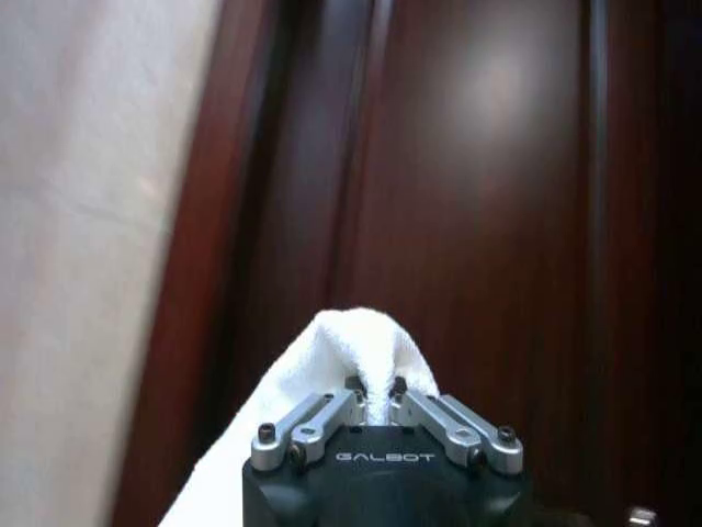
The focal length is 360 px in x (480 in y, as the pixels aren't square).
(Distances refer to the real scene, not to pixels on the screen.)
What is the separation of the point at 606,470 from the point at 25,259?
2.793 feet

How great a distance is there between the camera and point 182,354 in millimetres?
436

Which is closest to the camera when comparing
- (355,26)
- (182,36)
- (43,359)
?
(43,359)

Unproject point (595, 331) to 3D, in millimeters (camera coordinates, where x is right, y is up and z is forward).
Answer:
(378, -77, 565)

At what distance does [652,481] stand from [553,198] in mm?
350

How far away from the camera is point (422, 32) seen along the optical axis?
0.658m

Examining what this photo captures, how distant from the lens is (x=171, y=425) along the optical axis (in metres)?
0.421

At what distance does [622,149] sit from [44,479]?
3.031 feet

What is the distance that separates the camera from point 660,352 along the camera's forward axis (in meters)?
0.558

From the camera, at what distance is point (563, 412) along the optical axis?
1.788 ft

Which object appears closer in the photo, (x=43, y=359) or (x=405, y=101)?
(x=43, y=359)

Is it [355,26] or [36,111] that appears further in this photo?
[355,26]

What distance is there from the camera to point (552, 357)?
1.832 feet

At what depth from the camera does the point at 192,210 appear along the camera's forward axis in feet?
1.560

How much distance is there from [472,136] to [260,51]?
0.363m

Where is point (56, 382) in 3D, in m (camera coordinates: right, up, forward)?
(-0.379, -0.110, 0.445)

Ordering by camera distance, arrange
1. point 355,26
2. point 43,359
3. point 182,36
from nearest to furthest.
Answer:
point 43,359
point 182,36
point 355,26

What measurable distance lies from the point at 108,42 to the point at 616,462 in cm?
90.7

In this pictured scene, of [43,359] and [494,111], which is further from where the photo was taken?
[494,111]

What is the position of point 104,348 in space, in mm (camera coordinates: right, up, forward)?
(-325, -79, 454)

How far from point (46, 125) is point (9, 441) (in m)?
0.324

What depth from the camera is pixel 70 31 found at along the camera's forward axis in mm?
543

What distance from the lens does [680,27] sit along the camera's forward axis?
0.651 metres
